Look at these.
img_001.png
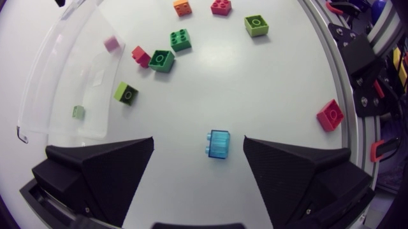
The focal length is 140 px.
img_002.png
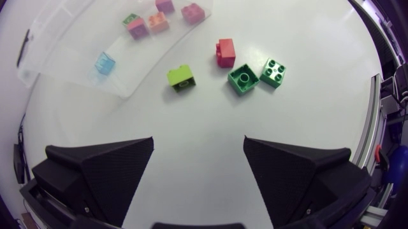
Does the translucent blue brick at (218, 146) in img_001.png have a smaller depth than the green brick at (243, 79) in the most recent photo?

yes

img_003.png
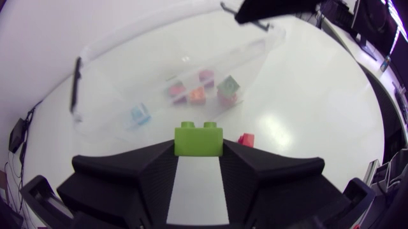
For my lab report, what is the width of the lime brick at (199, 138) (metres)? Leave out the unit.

0.020

